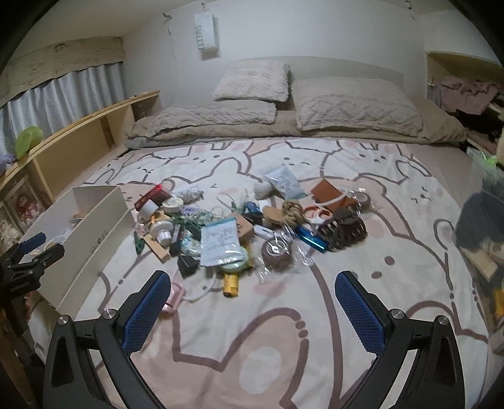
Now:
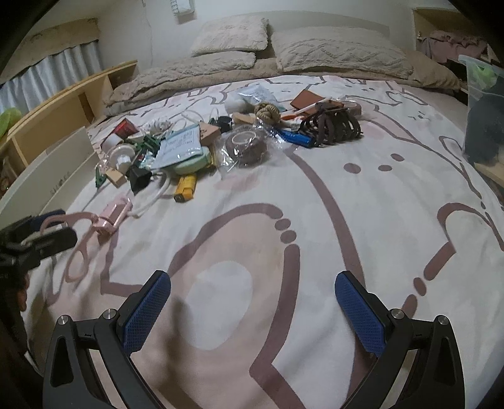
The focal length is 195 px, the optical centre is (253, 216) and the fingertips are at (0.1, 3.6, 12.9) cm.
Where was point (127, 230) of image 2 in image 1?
[186, 314]
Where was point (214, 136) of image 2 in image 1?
[250, 235]
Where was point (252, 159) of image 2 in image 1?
[281, 268]
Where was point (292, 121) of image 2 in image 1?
[312, 220]
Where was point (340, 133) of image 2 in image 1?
[349, 238]
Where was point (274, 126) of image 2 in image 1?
[297, 227]
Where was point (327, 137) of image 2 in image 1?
[339, 241]
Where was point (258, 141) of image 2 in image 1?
[287, 255]
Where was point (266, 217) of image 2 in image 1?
[290, 319]
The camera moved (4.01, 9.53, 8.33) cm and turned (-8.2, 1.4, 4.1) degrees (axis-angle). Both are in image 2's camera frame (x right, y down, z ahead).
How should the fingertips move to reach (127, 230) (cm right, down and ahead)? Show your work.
Match in image 1: (186, 314)
Lens distortion: too large to triangulate
Depth ≈ 17.3 cm
Right of the camera ≈ -13.3 cm
Down from the camera ≈ 1.5 cm
Offset = (right, down, depth) − fingertips = (-13.3, 1.5, 17.3) − (0.1, 3.6, 12.9) = (-13.4, -2.1, 4.4) cm
If I closed now, would that point be between the fingertips? no
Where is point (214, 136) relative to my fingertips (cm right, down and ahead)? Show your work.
Match in image 1: (250, 235)
Lens distortion: too large to triangulate
Depth ≈ 25.5 cm
Right of the camera ≈ -5.5 cm
Down from the camera ≈ -11.4 cm
Offset = (right, down, depth) − fingertips = (-5.5, -11.4, 25.5) − (0.1, 3.6, 12.9) = (-5.6, -15.0, 12.6) cm
If I closed now, would that point be between the fingertips? no
